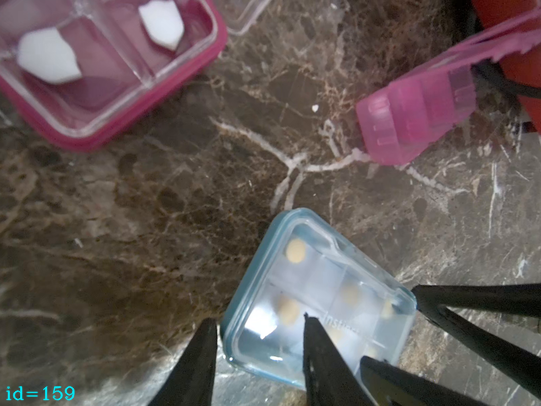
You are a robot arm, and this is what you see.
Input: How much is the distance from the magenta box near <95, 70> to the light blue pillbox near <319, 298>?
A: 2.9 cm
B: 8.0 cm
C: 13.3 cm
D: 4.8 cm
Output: C
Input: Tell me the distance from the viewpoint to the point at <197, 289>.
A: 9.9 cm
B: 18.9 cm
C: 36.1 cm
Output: A
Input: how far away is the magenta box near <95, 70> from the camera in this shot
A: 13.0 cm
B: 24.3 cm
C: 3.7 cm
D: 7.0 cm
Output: D
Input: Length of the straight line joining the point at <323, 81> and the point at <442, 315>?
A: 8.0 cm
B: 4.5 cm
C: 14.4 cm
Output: C
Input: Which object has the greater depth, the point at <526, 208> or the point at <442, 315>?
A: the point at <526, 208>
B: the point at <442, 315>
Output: A
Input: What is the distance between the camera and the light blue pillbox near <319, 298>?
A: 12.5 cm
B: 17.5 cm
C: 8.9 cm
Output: A
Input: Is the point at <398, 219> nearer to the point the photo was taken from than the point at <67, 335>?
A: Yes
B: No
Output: B
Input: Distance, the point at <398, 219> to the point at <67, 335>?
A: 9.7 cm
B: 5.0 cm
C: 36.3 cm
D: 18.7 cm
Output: D
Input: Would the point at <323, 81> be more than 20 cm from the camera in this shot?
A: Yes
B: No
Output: B
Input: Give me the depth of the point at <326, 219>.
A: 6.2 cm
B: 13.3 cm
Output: B
